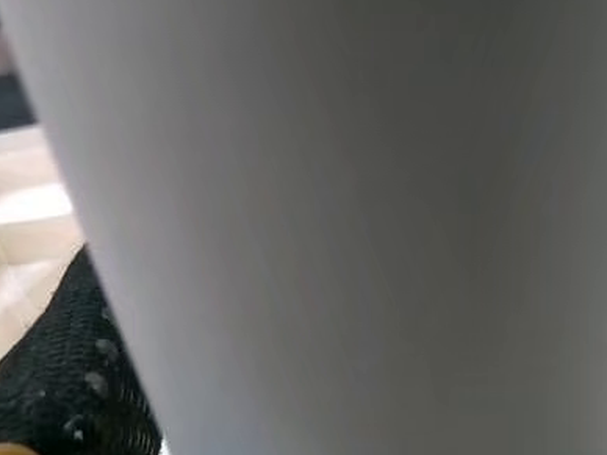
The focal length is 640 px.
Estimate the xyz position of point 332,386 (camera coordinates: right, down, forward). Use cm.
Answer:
(0.3, 1.5, 6.2)

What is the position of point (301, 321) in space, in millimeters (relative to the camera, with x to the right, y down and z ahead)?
(0, 9, 58)

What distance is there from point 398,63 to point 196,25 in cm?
1.5

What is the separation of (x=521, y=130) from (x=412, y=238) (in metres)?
0.01

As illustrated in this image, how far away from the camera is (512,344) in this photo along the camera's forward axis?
60 millimetres

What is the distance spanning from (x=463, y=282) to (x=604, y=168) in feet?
0.05

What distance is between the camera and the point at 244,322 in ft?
0.20

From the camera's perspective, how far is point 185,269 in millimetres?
59

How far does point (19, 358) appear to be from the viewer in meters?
0.07

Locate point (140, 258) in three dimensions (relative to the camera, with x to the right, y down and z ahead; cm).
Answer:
(-1.6, 0.3, 6.1)

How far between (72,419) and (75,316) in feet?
0.04

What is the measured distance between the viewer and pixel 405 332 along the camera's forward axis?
2.29 inches

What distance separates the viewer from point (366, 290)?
0.06 m

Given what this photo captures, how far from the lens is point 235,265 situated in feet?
0.18

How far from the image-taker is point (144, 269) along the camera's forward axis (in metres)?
0.06

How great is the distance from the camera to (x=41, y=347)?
0.214ft
